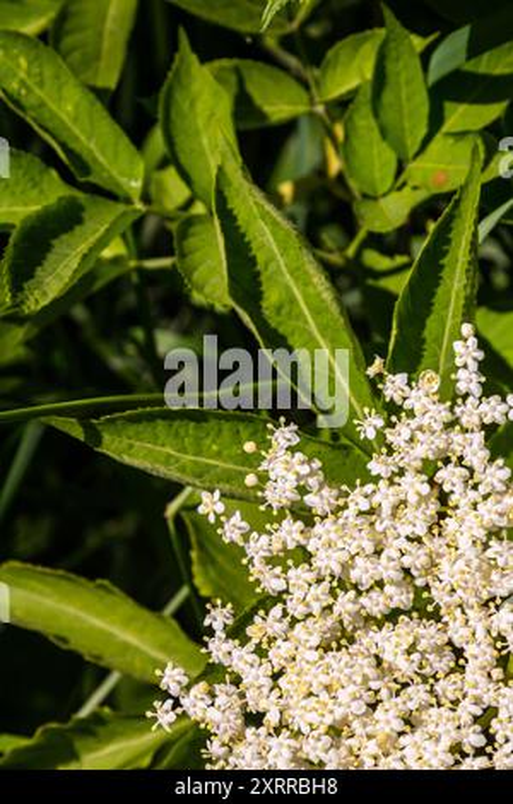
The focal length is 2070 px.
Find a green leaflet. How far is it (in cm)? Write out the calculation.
Position in the image: (200, 447)
Opposite edges: (47, 419), (365, 464)
Size in the image = √((365 - 47)² + (464 - 419)²) = 321 px
Physical size ≈ 7.8 cm
Depth = focal length × physical size / size in the image = 2070 × 7.8 / 321 = 50.3 cm
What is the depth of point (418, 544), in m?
0.493
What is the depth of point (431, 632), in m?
0.490
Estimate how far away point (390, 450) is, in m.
0.513
